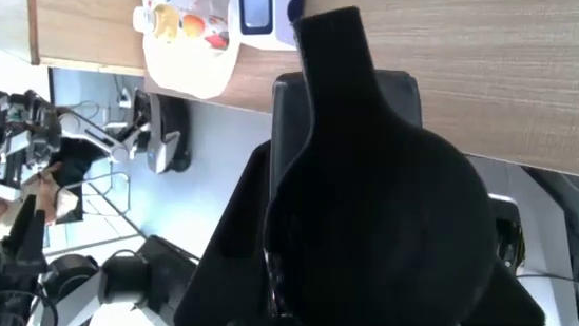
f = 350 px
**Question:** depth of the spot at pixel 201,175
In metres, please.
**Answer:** I'd estimate 2.235 m.

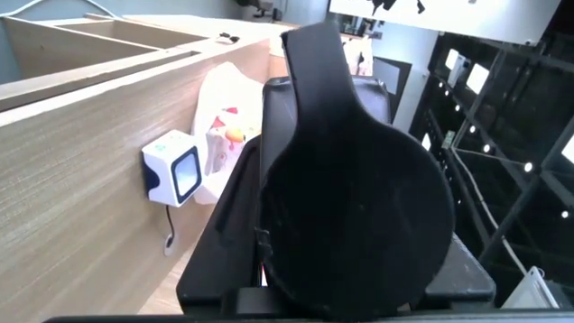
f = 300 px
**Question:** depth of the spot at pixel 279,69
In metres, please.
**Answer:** I'd estimate 1.041 m.

